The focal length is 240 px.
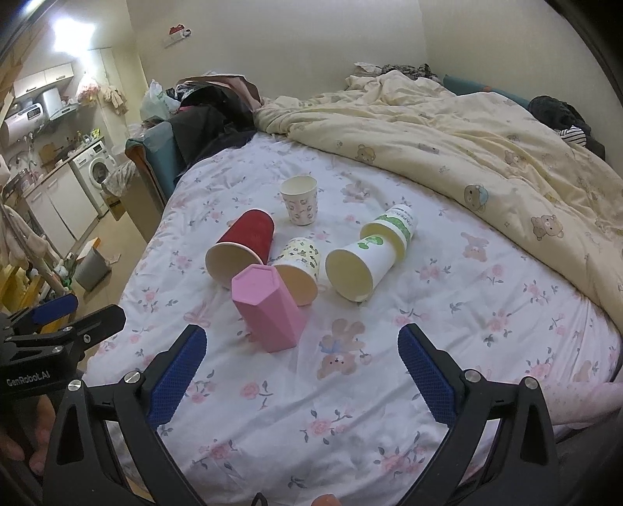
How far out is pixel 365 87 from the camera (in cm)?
104.5

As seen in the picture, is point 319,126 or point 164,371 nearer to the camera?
point 164,371

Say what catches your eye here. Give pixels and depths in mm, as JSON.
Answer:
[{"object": "cream bear-print duvet", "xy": [486, 148], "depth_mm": 437}, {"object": "floral bedsheet", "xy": [350, 420], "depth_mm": 185}, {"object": "leopard-print paper cup", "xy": [297, 268], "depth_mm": 274}, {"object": "pink hexagonal cup", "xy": [269, 311], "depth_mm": 222}]

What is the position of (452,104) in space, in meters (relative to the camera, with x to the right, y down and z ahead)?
(0.572, -0.586, 0.636)

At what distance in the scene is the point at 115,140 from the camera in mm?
2005

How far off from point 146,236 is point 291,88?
128.5cm

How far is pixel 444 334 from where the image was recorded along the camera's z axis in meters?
0.234

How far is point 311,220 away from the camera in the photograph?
0.432 metres

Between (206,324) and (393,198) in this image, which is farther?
(393,198)

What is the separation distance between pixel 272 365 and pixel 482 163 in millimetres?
592

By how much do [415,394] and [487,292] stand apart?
17.3cm

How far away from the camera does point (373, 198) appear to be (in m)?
0.454

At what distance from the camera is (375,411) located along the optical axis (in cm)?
18.8

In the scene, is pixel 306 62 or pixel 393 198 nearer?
pixel 393 198

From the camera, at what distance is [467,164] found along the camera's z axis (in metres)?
0.379

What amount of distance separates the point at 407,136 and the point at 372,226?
35.9cm

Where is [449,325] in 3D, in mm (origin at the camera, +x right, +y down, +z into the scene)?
(177, 79, 241)

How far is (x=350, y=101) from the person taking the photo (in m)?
1.030
